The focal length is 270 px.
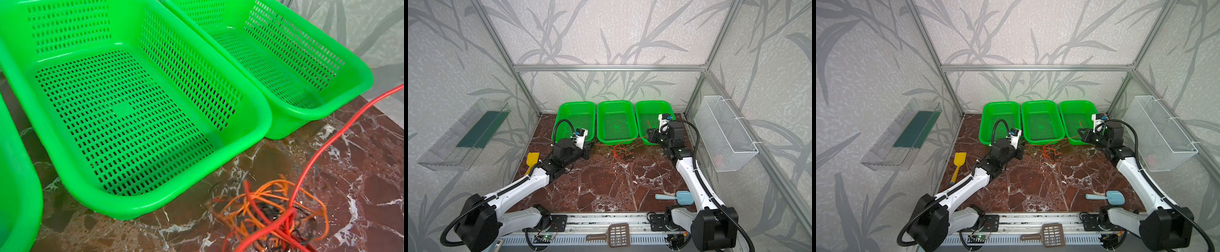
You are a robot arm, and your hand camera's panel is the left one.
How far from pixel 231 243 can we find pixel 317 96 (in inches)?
14.47

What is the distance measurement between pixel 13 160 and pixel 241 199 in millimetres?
270

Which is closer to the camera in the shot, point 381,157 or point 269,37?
point 381,157

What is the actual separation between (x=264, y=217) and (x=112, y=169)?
8.16 inches

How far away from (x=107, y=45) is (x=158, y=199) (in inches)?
14.44

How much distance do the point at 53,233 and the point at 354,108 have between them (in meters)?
0.591

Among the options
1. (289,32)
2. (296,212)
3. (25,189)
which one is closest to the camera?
(25,189)

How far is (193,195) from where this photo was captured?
1.171 feet

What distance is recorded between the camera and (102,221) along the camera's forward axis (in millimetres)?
304

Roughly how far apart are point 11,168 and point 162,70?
1.005ft

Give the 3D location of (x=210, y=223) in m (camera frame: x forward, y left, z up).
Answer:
(0.337, -0.010, -0.115)

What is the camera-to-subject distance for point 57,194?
1.018 ft

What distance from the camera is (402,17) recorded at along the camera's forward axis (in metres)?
0.600

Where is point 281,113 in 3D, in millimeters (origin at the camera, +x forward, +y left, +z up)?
(384, -111, 16)

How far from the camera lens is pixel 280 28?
606 millimetres

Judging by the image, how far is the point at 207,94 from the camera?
42.9cm

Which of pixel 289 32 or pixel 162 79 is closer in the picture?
pixel 162 79

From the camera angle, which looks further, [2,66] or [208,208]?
[208,208]

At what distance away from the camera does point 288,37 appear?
59.7cm

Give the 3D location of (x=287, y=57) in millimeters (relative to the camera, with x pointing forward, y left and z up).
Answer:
(606, -188, 140)

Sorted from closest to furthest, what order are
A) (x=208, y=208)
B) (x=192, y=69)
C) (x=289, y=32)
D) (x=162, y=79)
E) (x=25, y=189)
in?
(x=25, y=189)
(x=208, y=208)
(x=192, y=69)
(x=162, y=79)
(x=289, y=32)

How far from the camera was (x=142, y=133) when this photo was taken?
1.308ft

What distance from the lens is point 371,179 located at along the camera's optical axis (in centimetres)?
46.1
